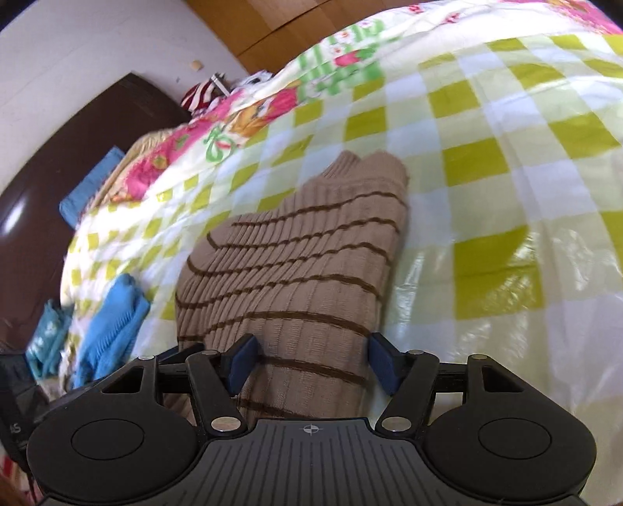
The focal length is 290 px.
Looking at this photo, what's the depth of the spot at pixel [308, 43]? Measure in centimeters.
roughly 164.8 cm

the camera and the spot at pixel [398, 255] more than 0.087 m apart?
yes

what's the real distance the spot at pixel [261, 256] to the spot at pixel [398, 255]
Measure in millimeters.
roughly 93 mm

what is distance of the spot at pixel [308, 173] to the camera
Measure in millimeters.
roughly 329 mm

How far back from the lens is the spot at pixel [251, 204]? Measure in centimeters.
roughly 36.4 cm

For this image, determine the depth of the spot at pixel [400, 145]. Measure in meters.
roughly 0.267 m

